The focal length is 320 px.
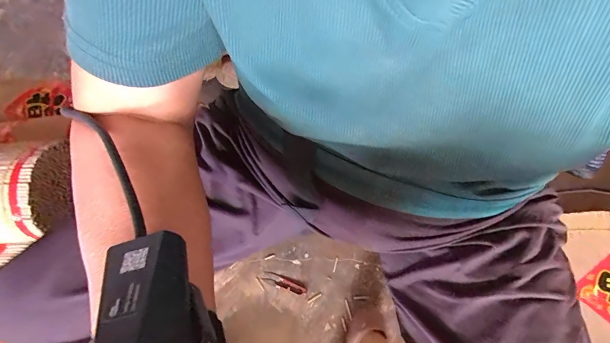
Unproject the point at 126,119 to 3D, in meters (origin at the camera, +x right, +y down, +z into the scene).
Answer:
(-0.109, -0.032, 0.196)

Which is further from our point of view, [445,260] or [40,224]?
[40,224]

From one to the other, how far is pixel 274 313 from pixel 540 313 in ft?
1.773

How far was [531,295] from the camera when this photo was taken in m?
0.279

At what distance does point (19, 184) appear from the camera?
14.45 inches

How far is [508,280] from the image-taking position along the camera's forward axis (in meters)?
0.285

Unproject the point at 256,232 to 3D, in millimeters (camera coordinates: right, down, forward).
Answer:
(-53, 67, 353)

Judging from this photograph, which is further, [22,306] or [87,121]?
[22,306]

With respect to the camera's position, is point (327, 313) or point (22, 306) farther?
point (327, 313)

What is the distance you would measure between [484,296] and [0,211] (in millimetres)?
534

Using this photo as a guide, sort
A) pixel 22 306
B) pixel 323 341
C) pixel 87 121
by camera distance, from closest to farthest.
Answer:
pixel 87 121 → pixel 22 306 → pixel 323 341

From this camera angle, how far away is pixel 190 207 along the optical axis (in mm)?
213

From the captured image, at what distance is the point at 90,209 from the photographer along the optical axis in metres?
0.183

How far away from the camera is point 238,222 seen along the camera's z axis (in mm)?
334

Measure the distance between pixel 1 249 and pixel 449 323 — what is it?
58.0 centimetres

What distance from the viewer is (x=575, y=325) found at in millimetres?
274

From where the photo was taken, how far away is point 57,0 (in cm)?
113.0

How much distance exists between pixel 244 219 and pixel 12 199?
274 millimetres

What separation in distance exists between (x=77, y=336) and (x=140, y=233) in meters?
0.227

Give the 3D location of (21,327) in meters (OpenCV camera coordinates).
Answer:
(-0.236, 0.129, 0.266)

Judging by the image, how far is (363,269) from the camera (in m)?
0.715

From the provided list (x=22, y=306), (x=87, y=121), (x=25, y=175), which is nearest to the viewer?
(x=87, y=121)
